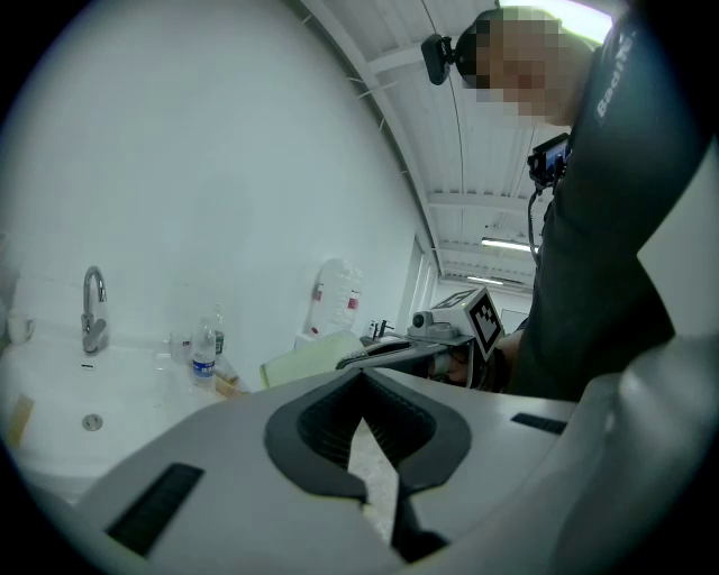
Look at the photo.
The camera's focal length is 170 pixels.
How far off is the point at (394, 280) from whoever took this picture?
2.20 m
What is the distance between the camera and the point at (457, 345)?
0.15 m
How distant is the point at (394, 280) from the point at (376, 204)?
1.03 m
